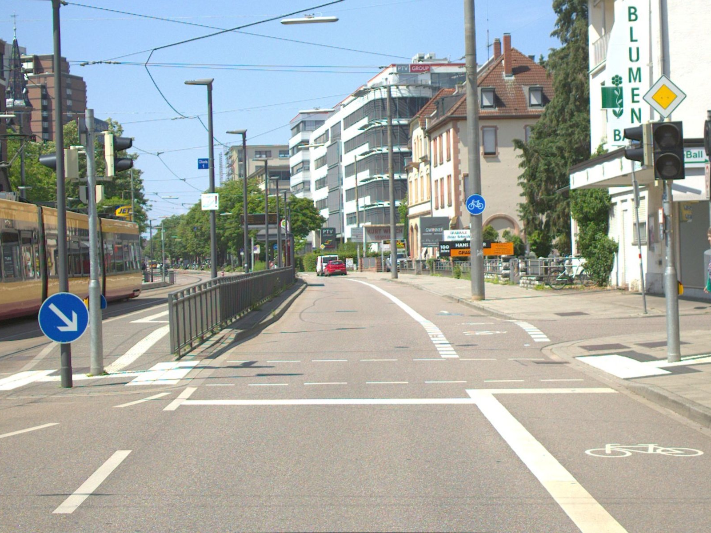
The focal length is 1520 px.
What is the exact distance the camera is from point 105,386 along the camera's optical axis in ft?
60.5

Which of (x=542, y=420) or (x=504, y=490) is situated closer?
(x=504, y=490)

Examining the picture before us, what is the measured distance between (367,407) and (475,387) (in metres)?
2.37

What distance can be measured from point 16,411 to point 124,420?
1.86 metres

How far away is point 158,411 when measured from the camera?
604 inches

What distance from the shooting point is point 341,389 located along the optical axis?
17733 mm

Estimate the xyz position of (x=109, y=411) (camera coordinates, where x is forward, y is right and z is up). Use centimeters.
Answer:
(1548, -250, -146)

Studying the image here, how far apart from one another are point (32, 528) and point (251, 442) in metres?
4.16

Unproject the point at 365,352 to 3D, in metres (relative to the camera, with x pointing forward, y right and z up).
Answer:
(23.94, 0.16, -1.33)

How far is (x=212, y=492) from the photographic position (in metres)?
10.2

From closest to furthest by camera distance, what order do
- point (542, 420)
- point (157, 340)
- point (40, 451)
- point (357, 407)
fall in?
1. point (40, 451)
2. point (542, 420)
3. point (357, 407)
4. point (157, 340)

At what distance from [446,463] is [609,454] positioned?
1337 millimetres

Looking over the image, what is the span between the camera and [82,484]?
416 inches

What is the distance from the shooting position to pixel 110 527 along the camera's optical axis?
8719 mm

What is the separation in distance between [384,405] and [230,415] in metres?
1.86

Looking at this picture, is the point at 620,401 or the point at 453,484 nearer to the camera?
the point at 453,484

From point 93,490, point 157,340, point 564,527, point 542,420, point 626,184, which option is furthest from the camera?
point 626,184

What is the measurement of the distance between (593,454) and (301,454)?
91.3 inches

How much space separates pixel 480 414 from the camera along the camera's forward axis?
15068mm

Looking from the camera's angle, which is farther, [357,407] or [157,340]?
[157,340]

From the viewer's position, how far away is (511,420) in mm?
14482

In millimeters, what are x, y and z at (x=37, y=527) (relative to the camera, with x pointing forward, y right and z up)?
(8856, -1850, -1510)

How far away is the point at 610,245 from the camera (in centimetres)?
4919
